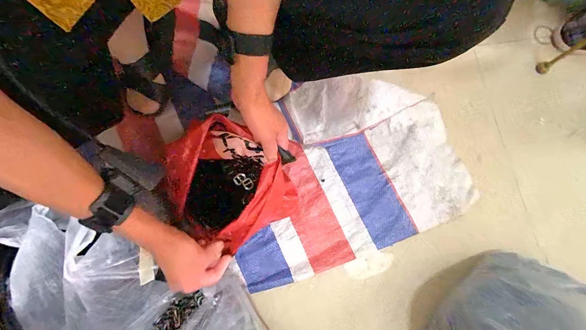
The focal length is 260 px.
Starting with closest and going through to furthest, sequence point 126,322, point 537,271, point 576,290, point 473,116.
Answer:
1. point 126,322
2. point 576,290
3. point 537,271
4. point 473,116

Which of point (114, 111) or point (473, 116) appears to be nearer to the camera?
point (114, 111)

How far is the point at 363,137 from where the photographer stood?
52.0 centimetres

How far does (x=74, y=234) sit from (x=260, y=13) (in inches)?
13.02

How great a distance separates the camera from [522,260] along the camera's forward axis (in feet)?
1.486

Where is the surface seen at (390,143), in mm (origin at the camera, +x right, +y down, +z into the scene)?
(197, -44, 532)

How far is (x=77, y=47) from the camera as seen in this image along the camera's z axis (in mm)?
409

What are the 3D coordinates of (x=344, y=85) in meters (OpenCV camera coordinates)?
(0.099, -0.153, 0.507)

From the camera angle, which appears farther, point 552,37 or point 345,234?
point 552,37

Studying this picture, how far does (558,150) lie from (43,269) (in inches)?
34.56

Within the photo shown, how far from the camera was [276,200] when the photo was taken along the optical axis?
0.415 meters

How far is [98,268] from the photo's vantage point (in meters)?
0.314

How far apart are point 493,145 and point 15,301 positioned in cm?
80.8

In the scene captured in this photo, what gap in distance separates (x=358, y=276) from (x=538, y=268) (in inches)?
11.55

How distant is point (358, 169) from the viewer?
520mm

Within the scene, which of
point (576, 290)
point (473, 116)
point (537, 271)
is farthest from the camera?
point (473, 116)

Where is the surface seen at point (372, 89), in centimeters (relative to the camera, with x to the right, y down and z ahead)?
(14.8, -13.9, 48.8)

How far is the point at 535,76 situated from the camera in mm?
580

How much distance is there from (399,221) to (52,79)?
1.979 feet

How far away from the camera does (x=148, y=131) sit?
1.602ft

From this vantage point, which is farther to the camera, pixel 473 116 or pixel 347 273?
pixel 473 116

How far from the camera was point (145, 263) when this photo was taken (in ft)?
1.167

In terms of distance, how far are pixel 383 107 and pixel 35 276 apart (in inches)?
22.10
